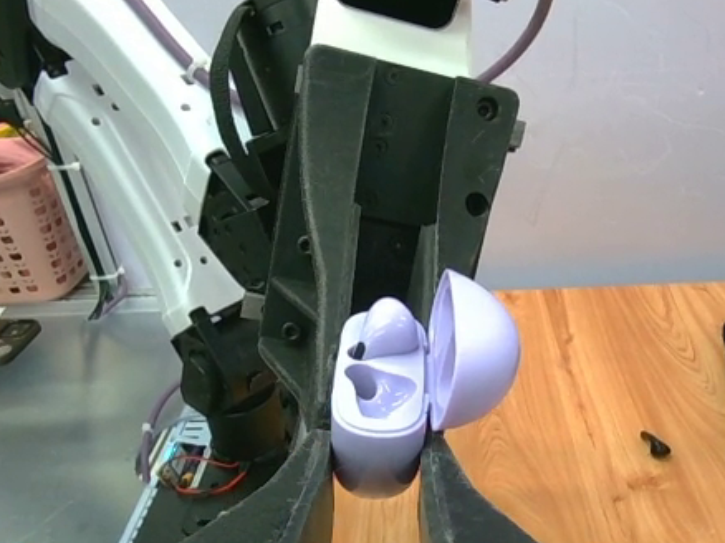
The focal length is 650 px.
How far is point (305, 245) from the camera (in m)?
0.214
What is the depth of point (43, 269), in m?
0.785
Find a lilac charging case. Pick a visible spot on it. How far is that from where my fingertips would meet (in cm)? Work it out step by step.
Where the fingertips would meet: pixel (379, 449), depth ≈ 14.9 cm
Lilac charging case: pixel (403, 384), depth ≈ 14.4 cm
Ahead = object depth - fingertip depth = 14.4 - 14.9 = -0.5 cm
Right of the fingertips ≈ 0.5 cm
Down from the fingertips ≈ -1.5 cm
Total distance = sqrt(ahead^2 + right^2 + down^2) = sqrt((-0.5)^2 + 0.5^2 + (-1.5)^2) = 1.7 cm
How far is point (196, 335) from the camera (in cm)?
45.7
